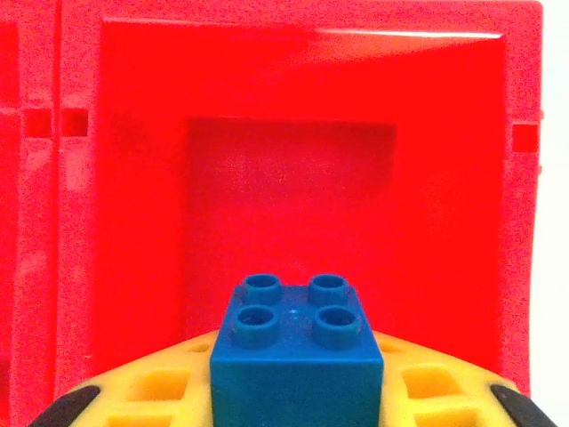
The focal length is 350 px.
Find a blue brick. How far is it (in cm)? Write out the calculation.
Pixel: (296, 356)
Edge pixels: (212, 350), (380, 350)
Apparent size = 380 - 212 = 168 px
Actual size ≈ 3.0 cm
Distance = focal length * actual size / apparent size = 350 * 3.0 / 168 = 6.2 cm
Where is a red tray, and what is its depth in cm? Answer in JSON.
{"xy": [36, 222], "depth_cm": 8.7}
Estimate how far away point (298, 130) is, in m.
0.162
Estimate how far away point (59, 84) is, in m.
0.086
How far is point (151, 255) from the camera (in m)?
0.123
